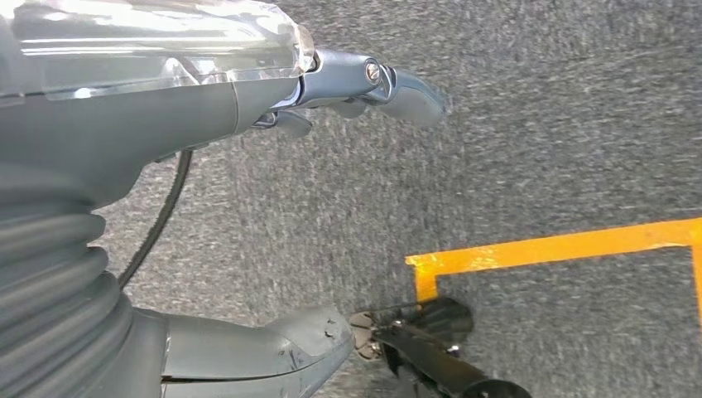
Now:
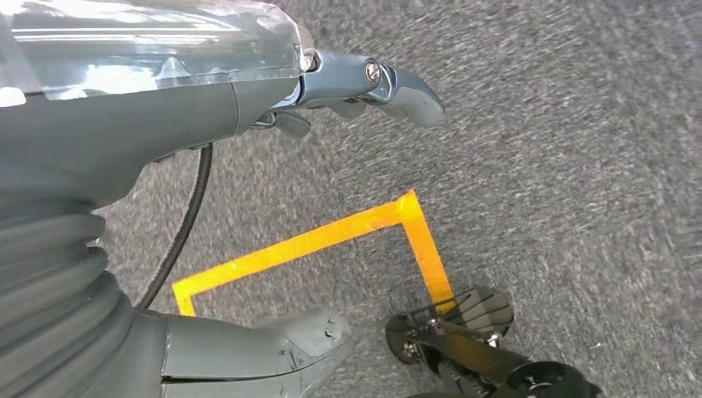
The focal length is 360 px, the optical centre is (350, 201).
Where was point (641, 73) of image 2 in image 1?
[597, 109]
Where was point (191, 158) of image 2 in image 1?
hidden
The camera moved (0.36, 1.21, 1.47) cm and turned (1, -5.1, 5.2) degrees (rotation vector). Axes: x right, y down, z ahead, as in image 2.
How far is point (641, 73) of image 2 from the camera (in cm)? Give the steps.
In image 1: (597, 109)
Lens distortion: small
Without the rotation = (597, 109) rotated by (-1, 5.1, -5.2) degrees = (636, 85)
Shift in y = 85 − 73 = 12 px
Pixels from centre = 85 − 201 = -116 px
Depth = (focal length × move down − pixels from centre × move ahead) ÷ shift = (360 × 1.21 − (-116) × 1.47) ÷ 12 = (435.6 − (-170.52)) ÷ 12 = 606.12 ÷ 12 = 50.5 cm
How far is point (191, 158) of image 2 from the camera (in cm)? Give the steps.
In image 1: hidden, so can't triangulate
Depth ≈ 75.4 cm
